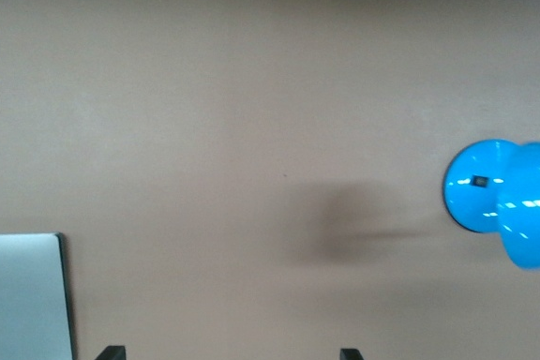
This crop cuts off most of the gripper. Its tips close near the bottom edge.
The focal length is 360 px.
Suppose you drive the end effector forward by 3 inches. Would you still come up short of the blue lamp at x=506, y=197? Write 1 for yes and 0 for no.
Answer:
1
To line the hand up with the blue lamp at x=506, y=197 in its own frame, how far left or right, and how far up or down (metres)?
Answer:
0.230 metres to the right; 0.065 metres up
